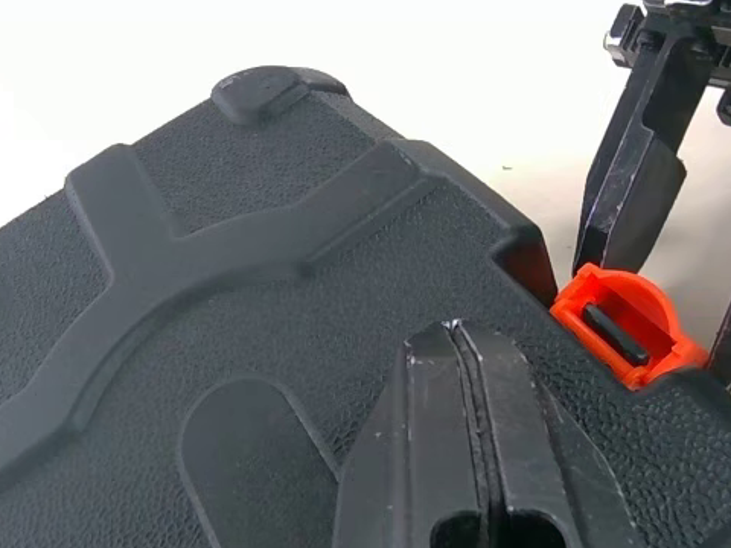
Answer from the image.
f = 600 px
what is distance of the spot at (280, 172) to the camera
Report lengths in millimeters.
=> 148 mm
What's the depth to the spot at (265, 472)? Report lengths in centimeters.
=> 10.1 cm
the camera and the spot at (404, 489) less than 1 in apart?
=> no
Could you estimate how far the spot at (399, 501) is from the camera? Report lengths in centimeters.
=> 5.9 cm
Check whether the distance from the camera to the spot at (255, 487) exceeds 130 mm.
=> no
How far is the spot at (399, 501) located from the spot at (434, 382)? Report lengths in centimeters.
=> 1.9 cm
